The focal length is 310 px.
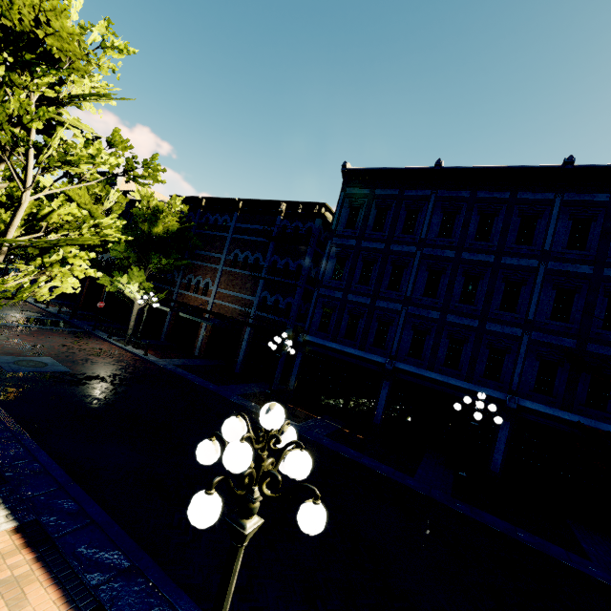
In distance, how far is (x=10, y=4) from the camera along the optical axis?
6.47 metres

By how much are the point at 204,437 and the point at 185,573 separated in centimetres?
522

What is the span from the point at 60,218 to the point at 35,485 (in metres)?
7.33

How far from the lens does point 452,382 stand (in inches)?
529

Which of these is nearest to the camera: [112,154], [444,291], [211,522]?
[211,522]

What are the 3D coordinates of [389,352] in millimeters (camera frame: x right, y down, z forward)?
(4142, 2343, 15148)

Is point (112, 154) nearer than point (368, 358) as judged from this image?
Yes

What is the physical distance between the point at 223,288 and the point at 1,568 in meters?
18.6

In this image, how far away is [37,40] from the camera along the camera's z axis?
6848mm

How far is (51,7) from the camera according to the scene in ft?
20.3

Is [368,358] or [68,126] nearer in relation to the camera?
[68,126]

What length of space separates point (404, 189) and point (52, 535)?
57.5ft

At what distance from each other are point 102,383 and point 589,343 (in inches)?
762

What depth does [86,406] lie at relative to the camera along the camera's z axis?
33.6 feet

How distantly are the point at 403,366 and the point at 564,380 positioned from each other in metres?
6.07

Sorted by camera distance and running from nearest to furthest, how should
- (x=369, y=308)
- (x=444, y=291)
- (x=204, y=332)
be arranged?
(x=444, y=291)
(x=369, y=308)
(x=204, y=332)

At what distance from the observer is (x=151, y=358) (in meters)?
18.0

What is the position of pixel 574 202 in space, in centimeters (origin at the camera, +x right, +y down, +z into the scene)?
(1109, -423, 1260)

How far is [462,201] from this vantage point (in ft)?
48.3

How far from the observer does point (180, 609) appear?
4453mm

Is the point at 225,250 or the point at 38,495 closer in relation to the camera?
the point at 38,495

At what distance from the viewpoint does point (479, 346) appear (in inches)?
524

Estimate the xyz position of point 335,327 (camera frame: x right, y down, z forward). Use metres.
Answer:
(1.63, 1.22, 16.55)
